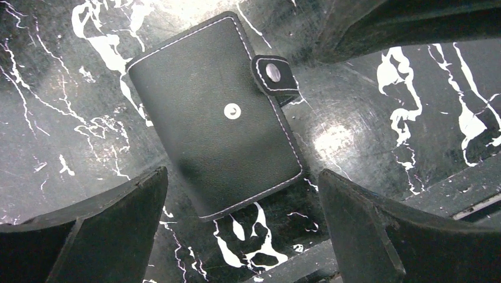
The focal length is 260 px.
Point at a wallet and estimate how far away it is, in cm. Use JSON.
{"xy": [209, 86], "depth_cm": 14.3}
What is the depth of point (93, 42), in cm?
16.5
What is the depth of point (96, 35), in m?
0.164
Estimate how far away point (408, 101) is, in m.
0.160
